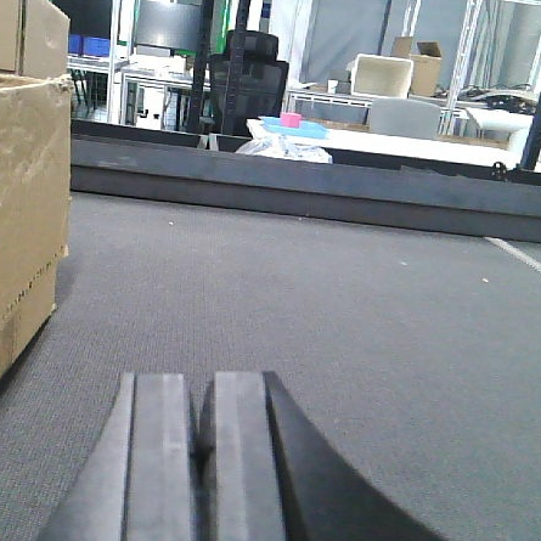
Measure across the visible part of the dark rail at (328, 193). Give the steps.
Physical size: about 8.0 cm
Edge pixels: (326, 217), (332, 164)
Size in pixels = sqrt((332 - 326)^2 + (217 - 164)^2) = 53 px
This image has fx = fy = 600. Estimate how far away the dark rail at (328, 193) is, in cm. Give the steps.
Distance from the camera = focal length * physical size / size in pixels = 600 * 8.0 / 53 = 90.6 cm
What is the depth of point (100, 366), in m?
0.440
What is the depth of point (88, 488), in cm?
8.2
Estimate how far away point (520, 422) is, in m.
0.433
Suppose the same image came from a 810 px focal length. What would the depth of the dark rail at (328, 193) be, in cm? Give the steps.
Distance from the camera = focal length * physical size / size in pixels = 810 * 8.0 / 53 = 122.3 cm
